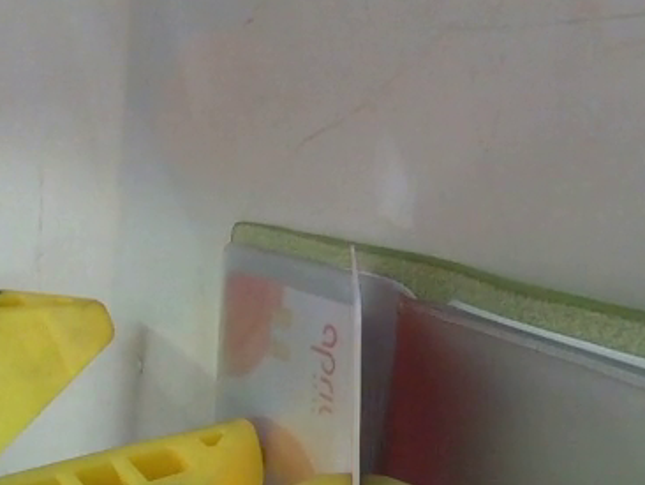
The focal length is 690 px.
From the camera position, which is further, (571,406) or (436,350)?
(436,350)

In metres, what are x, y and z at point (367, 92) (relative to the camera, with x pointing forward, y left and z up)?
(0.145, -0.009, 0.031)

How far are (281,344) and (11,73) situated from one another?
0.378 metres

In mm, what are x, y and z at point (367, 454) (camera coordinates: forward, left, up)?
(132, -9, -41)

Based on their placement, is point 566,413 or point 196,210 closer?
point 566,413

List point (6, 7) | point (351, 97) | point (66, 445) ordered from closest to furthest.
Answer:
point (351, 97)
point (66, 445)
point (6, 7)

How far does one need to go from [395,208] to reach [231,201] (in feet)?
0.231

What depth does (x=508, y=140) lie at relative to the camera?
113 millimetres

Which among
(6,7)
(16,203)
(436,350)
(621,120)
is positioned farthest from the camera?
(6,7)

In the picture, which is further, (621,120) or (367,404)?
(367,404)

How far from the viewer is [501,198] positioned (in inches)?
4.48

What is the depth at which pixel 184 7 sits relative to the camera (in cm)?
22.5

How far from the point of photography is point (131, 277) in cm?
26.0

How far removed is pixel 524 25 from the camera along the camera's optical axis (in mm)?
111

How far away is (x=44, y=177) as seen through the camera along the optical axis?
375mm

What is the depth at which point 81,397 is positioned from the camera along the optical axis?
0.313 meters

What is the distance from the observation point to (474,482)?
110 millimetres

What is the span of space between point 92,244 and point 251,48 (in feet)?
0.490

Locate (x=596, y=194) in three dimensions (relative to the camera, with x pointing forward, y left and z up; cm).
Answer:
(9.9, -4.0, 0.7)

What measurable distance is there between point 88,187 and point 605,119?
253 millimetres

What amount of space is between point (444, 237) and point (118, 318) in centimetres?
18.1

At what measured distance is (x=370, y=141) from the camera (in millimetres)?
143

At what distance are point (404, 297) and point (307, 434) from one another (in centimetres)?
3.8
